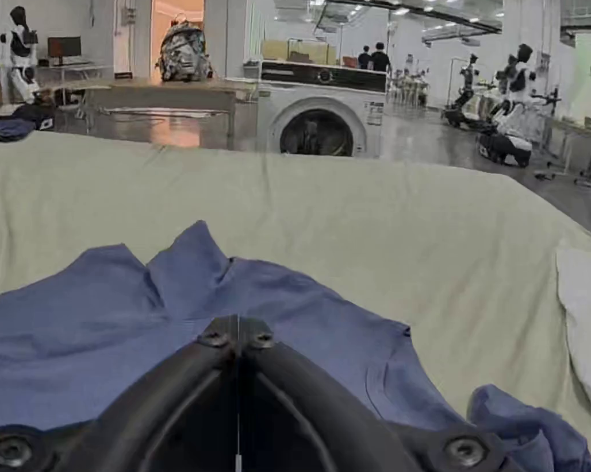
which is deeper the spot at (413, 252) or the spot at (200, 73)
spot at (200, 73)
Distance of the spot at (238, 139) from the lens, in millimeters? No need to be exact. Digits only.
1523
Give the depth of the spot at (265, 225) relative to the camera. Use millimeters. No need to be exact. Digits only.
555
